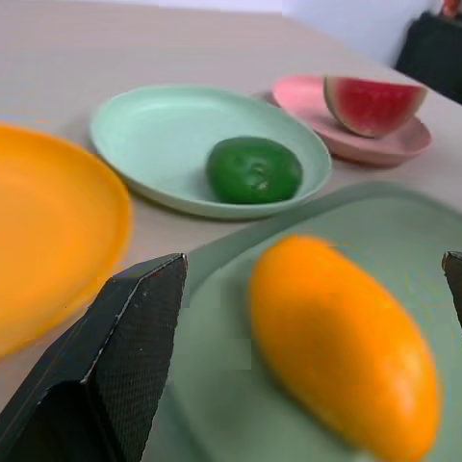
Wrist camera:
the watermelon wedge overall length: 9.3 centimetres
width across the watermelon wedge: 5.8 centimetres
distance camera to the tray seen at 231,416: 15.6 centimetres
